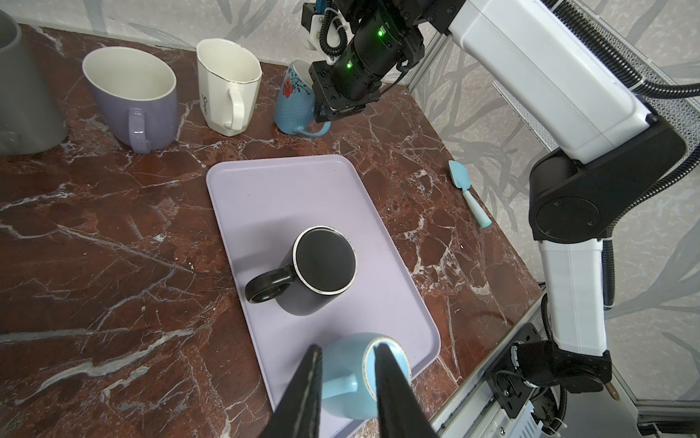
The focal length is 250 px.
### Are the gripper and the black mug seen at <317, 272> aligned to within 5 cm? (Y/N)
N

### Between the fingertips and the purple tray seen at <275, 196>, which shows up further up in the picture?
the purple tray seen at <275, 196>

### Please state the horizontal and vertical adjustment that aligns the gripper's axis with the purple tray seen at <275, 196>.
left 11.5 cm, down 6.4 cm

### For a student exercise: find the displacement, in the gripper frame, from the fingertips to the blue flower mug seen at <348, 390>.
right 0.2 cm, down 15.1 cm, forward 7.8 cm

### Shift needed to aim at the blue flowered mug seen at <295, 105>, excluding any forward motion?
left 8.6 cm, up 6.0 cm

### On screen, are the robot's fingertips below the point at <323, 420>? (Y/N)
N

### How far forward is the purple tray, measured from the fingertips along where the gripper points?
31.4 cm

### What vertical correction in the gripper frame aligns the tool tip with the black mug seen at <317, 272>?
down 8.4 cm

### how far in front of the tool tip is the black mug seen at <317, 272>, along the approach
15.6 cm

